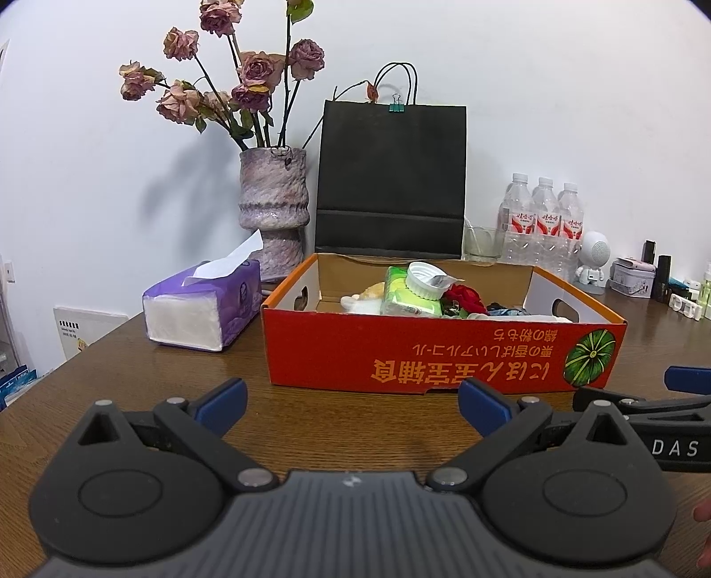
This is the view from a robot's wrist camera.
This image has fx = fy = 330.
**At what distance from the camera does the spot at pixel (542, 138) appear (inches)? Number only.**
22.8

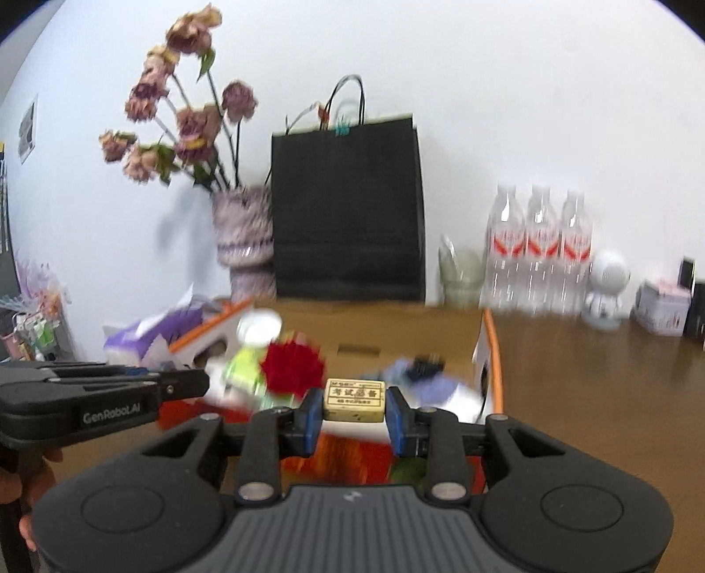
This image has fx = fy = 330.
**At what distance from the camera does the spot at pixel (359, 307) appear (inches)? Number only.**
16.4

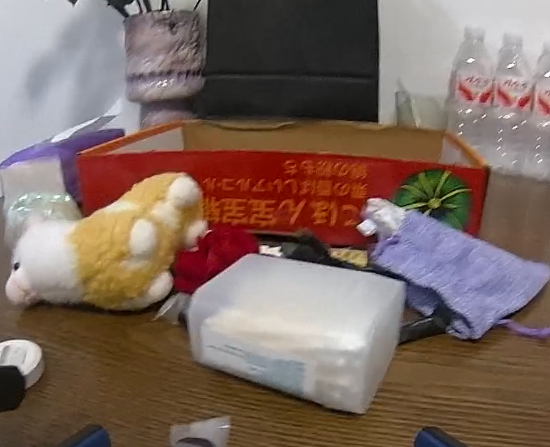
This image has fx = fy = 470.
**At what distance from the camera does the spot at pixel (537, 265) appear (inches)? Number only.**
12.0

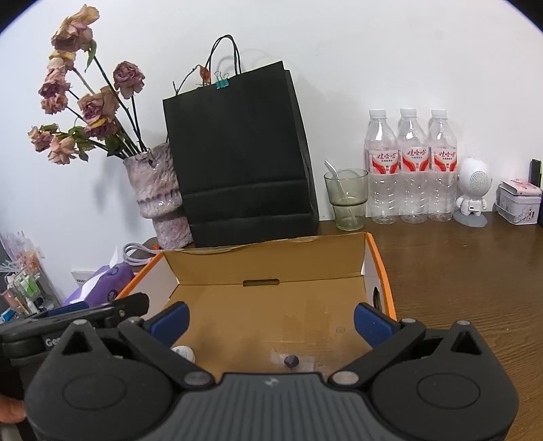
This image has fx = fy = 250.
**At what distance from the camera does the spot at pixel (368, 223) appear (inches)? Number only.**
19.5

